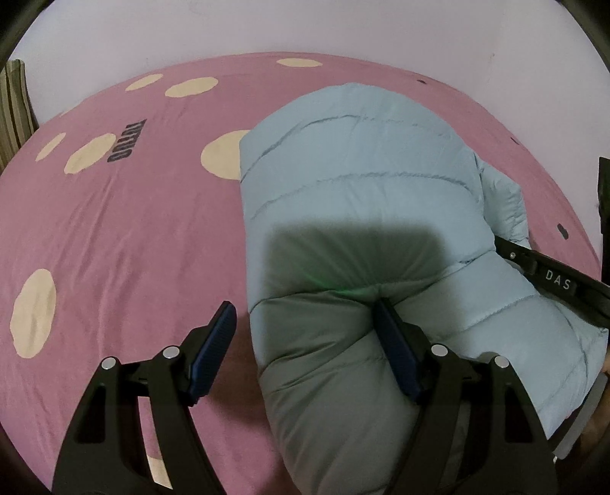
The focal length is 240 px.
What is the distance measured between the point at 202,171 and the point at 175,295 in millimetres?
127

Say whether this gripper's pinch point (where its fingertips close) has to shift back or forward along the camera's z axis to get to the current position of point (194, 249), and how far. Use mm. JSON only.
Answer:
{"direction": "forward", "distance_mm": 28}

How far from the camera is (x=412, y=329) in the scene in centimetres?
8.4

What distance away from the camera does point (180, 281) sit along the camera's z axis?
0.467ft

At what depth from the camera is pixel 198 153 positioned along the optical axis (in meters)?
0.22

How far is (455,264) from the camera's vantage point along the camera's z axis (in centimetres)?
10.4

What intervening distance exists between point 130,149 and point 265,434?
0.33 m

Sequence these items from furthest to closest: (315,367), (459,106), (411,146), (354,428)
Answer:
(459,106), (411,146), (315,367), (354,428)

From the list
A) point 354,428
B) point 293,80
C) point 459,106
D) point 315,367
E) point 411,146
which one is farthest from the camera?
point 459,106

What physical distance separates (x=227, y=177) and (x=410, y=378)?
0.21m

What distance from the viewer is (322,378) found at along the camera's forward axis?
83 mm

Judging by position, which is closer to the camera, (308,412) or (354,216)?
(308,412)

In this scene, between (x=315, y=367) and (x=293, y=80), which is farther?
(x=293, y=80)

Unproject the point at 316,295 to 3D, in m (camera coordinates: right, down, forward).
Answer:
(0.005, 0.021, 0.101)

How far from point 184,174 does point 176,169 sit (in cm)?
1.7

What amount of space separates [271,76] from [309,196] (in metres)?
0.41

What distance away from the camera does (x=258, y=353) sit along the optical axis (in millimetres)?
95

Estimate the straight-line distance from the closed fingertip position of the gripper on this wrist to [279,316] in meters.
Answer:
0.04

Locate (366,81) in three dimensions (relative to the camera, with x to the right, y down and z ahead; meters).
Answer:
(0.133, -0.366, 0.408)

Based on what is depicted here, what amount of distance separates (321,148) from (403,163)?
45 millimetres

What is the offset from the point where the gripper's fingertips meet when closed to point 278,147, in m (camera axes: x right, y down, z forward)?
(-0.017, -0.097, 0.004)

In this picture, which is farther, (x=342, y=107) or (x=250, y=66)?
(x=250, y=66)

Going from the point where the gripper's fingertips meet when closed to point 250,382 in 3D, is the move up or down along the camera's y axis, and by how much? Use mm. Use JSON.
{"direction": "down", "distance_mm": 41}

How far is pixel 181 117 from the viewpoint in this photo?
0.868ft

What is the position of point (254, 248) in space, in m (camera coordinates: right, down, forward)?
(-0.025, 0.000, 0.114)

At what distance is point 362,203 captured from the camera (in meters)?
0.10

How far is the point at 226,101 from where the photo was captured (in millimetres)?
293
